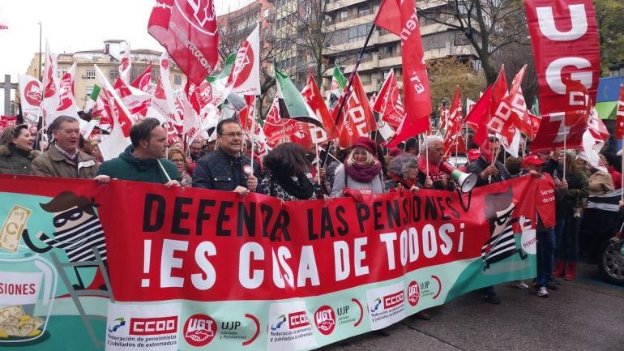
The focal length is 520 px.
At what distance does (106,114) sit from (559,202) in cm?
787

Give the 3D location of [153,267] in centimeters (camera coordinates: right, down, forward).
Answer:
(-108, 63, 350)

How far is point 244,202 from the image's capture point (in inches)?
157

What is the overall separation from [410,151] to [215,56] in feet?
14.9

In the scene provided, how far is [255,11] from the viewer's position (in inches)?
976

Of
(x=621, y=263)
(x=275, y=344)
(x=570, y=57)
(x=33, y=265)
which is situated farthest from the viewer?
(x=621, y=263)

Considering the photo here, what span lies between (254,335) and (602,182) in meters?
5.98

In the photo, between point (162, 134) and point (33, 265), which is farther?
point (162, 134)

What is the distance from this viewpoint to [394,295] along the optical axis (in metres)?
4.82

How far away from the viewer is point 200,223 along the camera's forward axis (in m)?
3.77

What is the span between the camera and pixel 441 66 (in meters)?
35.2

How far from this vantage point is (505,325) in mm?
5113

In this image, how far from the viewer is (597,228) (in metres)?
7.21

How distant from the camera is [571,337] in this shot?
4.82 m

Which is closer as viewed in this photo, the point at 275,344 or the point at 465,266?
the point at 275,344

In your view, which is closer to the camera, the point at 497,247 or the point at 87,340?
the point at 87,340

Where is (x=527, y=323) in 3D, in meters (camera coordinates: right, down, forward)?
(2.17, 1.49, 5.17)

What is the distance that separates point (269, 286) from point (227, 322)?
1.42 ft

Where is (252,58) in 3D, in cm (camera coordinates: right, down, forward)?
(-56, -109, 481)

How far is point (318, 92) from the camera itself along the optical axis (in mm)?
7121

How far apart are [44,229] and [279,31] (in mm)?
26013

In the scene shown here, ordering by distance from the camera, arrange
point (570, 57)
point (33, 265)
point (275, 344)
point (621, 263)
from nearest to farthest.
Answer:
point (33, 265)
point (275, 344)
point (570, 57)
point (621, 263)

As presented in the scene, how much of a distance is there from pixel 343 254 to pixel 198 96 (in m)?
6.26
